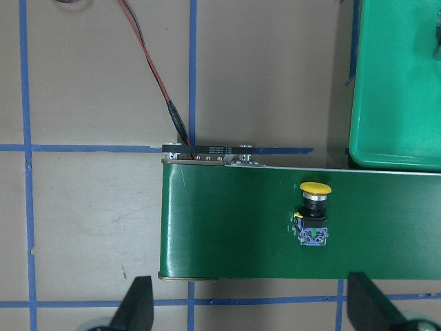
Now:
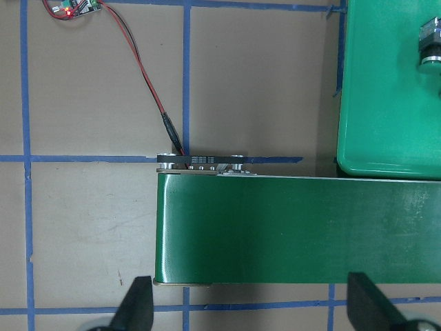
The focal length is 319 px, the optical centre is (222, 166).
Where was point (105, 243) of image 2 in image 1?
[108, 236]
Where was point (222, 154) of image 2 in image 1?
[229, 145]
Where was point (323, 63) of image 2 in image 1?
[336, 50]
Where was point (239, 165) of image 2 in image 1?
[247, 155]
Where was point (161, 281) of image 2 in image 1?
[166, 275]
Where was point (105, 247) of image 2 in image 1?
[109, 239]
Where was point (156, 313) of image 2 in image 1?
[160, 308]
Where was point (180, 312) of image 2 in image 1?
[185, 307]
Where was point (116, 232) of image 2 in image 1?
[119, 224]
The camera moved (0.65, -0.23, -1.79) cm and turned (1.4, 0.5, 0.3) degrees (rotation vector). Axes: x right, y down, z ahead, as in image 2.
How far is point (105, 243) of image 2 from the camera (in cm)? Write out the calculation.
In image 1: (108, 236)
Lens distortion: small
With the camera's turn undone = (108, 236) rotated by (-1.4, -0.5, -0.3) degrees = (105, 245)
Shift in y = 245 - 243 = 2 px, too small to triangulate
Depth by eye ~ 49.7 cm
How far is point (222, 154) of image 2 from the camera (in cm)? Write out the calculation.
In image 1: (229, 145)
Lens distortion: small
With the camera's turn undone = (229, 145) rotated by (-1.4, -0.5, -0.3) degrees = (226, 153)
Shift in x = 226 - 222 = 4 px, too small to triangulate
Depth by eye ~ 50.3 cm
